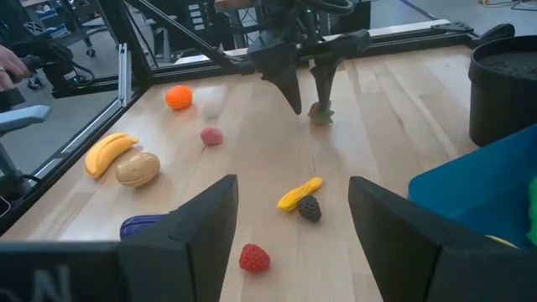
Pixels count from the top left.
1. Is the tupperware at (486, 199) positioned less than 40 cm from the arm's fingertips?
Yep.
